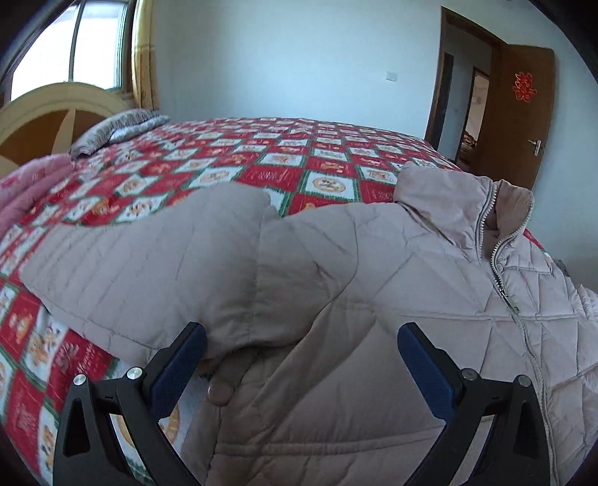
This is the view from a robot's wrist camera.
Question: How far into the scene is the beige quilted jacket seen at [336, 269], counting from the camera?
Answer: Approx. 166mm.

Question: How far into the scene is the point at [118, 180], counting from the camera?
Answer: Approx. 364mm.

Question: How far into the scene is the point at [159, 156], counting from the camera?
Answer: Approx. 469mm.

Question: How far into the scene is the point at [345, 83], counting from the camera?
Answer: Approx. 1236mm.

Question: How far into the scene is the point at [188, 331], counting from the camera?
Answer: Approx. 93mm.

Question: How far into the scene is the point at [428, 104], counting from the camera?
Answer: Approx. 1284mm.

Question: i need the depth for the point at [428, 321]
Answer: Approx. 140mm.

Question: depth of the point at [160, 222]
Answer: Approx. 171mm.

